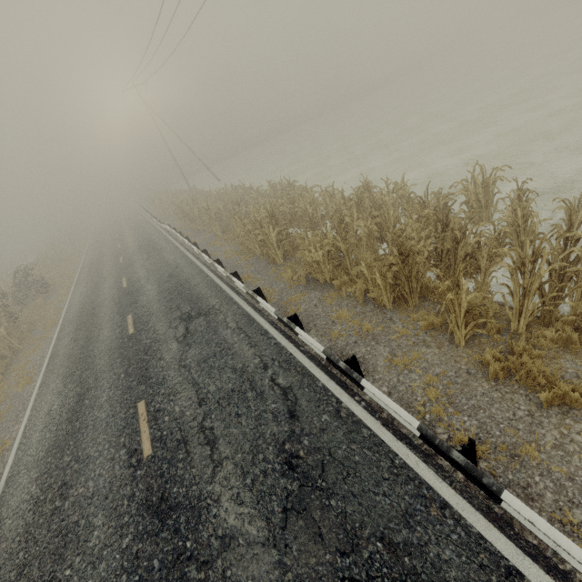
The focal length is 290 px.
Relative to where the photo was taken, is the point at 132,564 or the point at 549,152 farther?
the point at 549,152

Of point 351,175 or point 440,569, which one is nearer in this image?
point 440,569

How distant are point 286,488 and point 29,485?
20.8ft

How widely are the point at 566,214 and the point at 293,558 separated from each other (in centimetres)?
857

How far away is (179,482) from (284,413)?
2.14 m

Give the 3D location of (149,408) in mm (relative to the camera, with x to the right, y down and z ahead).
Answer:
(-3375, 2811, 6945)

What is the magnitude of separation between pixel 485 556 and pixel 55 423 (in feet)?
32.6

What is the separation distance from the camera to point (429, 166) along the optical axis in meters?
15.0

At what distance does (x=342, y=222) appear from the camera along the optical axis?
10.4m

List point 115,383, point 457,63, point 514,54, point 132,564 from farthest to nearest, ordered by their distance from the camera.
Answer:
point 457,63 > point 514,54 > point 115,383 > point 132,564

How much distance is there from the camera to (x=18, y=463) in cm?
734

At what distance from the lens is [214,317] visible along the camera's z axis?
9.37m

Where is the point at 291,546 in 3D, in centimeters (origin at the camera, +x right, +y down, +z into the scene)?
(1, 333, 380)

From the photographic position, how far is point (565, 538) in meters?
2.49

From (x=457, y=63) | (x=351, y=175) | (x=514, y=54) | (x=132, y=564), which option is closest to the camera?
(x=132, y=564)

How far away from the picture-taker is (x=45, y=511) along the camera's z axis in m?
5.77

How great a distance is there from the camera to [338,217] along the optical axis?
1022cm

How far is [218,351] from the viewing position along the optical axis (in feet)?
25.6

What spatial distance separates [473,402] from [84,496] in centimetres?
734

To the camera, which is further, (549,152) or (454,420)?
(549,152)
